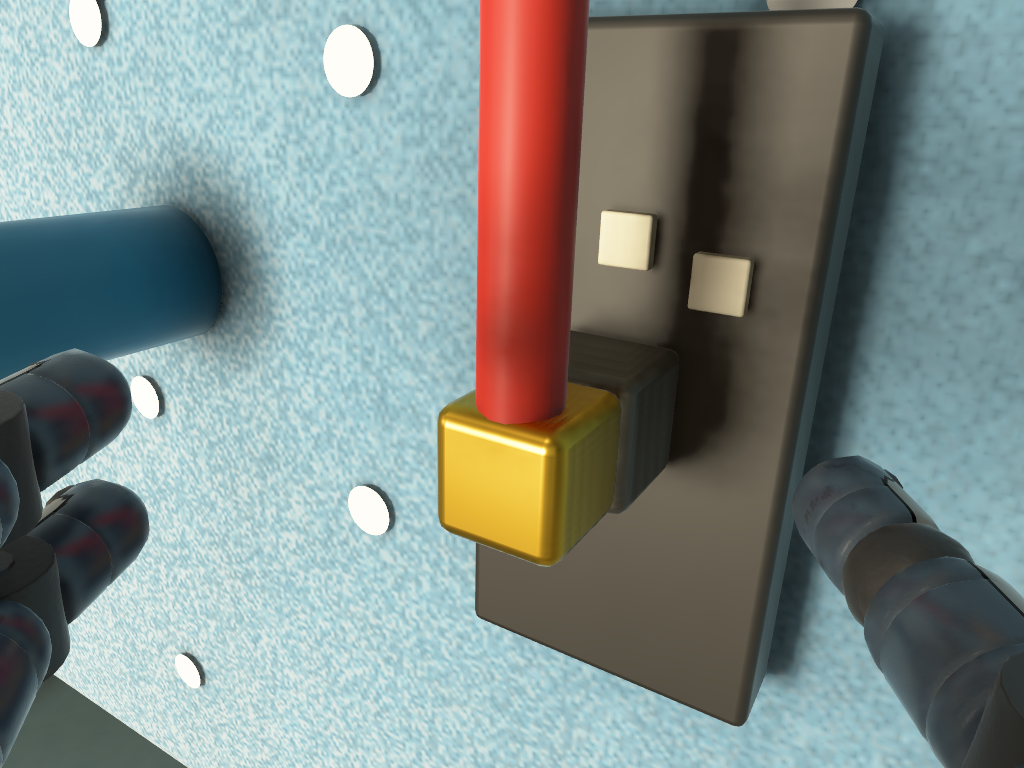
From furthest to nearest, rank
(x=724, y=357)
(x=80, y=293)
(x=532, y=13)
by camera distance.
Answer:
(x=80, y=293)
(x=724, y=357)
(x=532, y=13)

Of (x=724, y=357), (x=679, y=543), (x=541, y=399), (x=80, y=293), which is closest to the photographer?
(x=541, y=399)

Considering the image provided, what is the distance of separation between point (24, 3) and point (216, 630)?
0.374m

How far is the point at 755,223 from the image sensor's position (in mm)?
199

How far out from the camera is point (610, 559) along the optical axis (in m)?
0.256

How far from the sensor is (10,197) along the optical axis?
45.3cm

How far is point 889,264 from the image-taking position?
21.5cm

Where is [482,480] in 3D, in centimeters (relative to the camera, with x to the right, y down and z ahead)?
(-0.7, 2.3, 17.6)

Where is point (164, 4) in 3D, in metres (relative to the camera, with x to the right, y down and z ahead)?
(-0.158, -0.172, 0.337)

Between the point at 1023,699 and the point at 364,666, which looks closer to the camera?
the point at 1023,699

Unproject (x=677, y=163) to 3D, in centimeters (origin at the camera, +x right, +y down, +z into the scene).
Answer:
(4.6, -6.1, 20.5)

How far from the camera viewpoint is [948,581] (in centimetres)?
9.5

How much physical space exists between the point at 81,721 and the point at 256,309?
2.276m

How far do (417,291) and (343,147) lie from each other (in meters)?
0.067

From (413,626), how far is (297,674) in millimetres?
115

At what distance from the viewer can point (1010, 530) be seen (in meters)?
0.219

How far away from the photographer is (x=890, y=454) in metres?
0.230

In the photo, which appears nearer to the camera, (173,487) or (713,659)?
(713,659)

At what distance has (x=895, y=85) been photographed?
7.94 inches

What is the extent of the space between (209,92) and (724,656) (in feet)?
1.046

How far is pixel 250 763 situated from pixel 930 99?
53.6 centimetres

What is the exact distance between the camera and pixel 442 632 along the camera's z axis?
0.362m

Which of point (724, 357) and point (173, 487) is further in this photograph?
point (173, 487)
